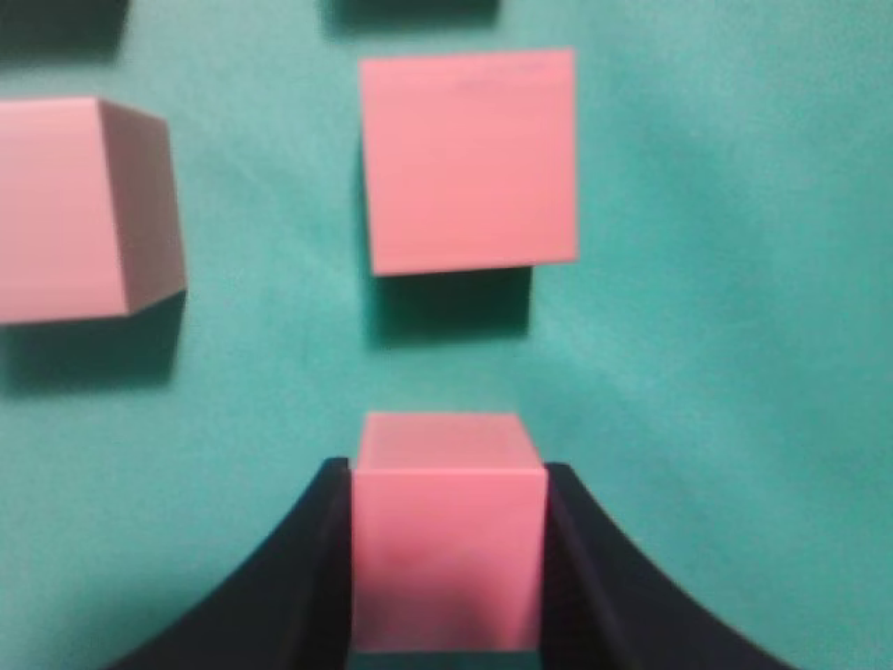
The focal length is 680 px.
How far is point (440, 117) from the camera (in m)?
0.096
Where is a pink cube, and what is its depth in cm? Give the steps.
Pixel: (447, 538)
Edges: (353, 533), (544, 533)
Size in the image = 544 - 353 = 191 px
Real size ~ 3.0 cm
Distance from the camera = focal length * real size / size in the image = 680 * 3.0 / 191 = 10.7 cm
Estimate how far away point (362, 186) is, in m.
0.125
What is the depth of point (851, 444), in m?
0.142
